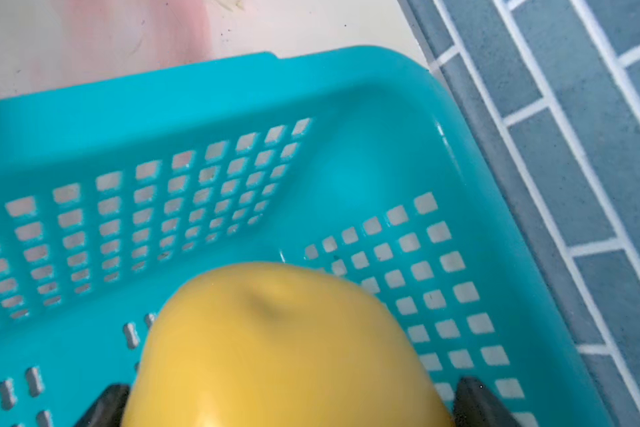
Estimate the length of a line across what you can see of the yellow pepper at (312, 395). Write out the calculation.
True span: about 5.5 cm
Opposite edges: (130, 395), (438, 395)
Span in pixels = 438 - 130 = 308 px
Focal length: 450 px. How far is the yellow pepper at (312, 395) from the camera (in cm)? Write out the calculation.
Distance from the camera = focal length * true span / span in pixels = 450 * 5.5 / 308 = 8.0 cm
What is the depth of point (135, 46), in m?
0.237
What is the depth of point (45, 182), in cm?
10.9
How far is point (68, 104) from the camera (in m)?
0.107
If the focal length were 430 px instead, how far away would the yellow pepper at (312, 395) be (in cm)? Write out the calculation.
Distance from the camera = focal length * true span / span in pixels = 430 * 5.5 / 308 = 7.7 cm
